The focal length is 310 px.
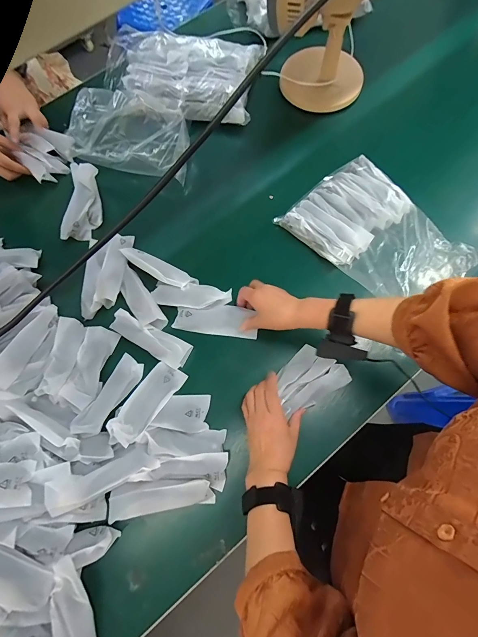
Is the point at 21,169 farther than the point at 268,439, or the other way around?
the point at 21,169

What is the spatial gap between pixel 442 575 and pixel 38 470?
18.68 inches

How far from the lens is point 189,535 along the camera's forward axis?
0.476 m

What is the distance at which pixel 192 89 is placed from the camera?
2.242ft

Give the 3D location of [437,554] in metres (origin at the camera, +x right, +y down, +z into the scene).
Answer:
(0.130, 0.155, 0.205)

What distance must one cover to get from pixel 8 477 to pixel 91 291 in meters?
0.313

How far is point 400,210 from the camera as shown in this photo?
59.6 cm

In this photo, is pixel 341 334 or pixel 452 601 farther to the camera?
pixel 341 334

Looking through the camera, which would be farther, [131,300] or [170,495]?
[131,300]

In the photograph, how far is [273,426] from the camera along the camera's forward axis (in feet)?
1.480

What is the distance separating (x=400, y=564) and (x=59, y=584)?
0.456 metres

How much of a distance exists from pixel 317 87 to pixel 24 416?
87.1 centimetres

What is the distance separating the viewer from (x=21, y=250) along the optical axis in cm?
61.2

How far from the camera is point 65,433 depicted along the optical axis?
469mm

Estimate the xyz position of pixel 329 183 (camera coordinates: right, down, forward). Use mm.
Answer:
(182, -271, 626)

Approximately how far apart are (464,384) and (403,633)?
0.862 feet

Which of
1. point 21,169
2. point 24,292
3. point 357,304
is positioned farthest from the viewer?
point 21,169

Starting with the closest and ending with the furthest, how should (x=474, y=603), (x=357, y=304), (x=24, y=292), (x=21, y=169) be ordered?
1. (x=474, y=603)
2. (x=357, y=304)
3. (x=24, y=292)
4. (x=21, y=169)

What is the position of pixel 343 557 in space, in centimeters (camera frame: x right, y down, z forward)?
(12.4, 28.4, 37.0)

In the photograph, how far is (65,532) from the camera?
1.472ft

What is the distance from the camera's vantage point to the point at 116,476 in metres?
0.461

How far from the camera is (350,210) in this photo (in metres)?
0.605

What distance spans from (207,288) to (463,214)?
25.25 inches
